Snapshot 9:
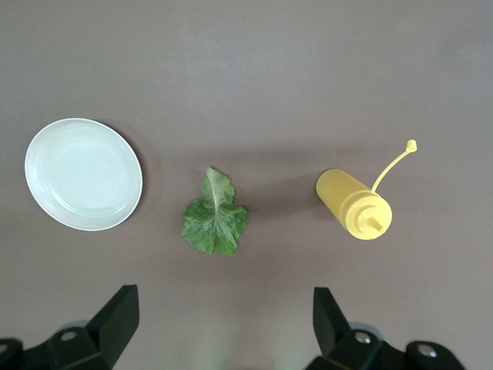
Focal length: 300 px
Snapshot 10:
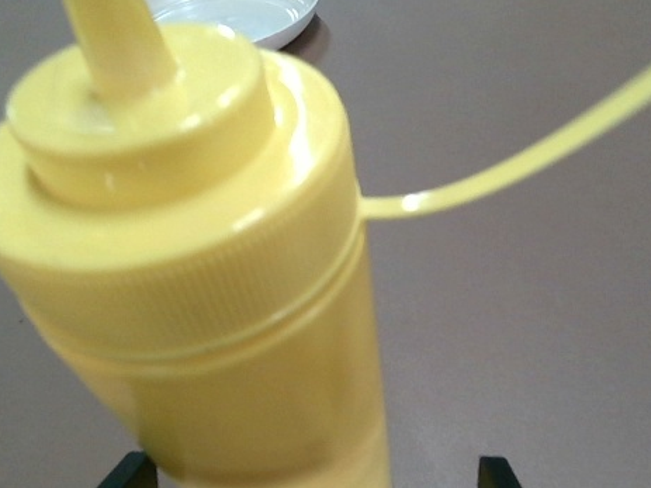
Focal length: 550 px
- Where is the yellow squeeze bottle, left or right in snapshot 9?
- Right
